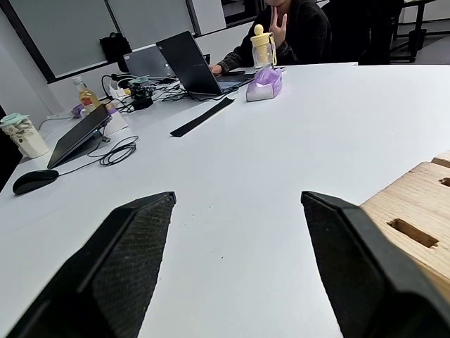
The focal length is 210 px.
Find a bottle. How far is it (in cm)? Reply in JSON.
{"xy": [264, 56], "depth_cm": 80.0}
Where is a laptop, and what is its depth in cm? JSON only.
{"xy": [178, 46], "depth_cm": 78.8}
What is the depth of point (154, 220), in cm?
8.0
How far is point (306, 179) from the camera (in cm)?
32.1
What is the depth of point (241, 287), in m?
0.214
